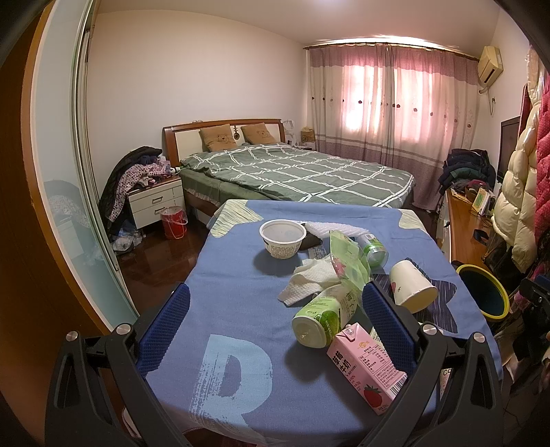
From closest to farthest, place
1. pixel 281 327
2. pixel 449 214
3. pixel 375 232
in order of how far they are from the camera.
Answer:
pixel 281 327 < pixel 375 232 < pixel 449 214

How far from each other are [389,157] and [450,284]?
3.015m

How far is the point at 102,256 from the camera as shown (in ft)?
2.339

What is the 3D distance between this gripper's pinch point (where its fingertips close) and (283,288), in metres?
0.241

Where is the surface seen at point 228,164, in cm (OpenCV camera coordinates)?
(-45.0, -63.3, 204.4)

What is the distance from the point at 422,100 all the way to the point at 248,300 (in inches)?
133.31

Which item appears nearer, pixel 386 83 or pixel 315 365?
pixel 315 365

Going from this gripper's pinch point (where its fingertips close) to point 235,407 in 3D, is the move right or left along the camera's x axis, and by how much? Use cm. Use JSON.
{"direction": "left", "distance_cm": 4.3}

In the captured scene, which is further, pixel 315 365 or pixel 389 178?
pixel 389 178

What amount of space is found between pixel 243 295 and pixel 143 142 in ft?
7.559

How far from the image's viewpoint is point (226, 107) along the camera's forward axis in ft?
8.025

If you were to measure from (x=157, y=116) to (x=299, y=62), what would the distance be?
107.52 inches

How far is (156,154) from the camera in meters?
1.782

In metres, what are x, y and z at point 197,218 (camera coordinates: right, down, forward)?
(-0.778, -0.083, 2.096)

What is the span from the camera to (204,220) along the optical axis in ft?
6.478

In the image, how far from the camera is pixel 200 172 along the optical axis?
1923mm

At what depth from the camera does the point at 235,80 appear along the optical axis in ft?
7.770

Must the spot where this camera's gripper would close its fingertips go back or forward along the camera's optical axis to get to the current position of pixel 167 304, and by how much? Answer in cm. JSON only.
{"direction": "back", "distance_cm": 4.5}

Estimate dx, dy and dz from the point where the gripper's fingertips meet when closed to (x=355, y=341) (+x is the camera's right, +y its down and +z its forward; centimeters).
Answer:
(9.8, 10.2, 8.1)

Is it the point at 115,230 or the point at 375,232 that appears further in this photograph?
the point at 115,230

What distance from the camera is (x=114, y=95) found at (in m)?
1.414

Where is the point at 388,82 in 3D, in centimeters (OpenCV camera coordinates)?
(174.1, -216.8, 226.4)

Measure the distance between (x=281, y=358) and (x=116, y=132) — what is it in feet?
7.995

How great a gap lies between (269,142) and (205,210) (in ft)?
5.033

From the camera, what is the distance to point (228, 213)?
0.600m

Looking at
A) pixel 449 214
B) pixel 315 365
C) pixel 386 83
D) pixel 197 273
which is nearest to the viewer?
pixel 315 365

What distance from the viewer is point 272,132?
306.0cm
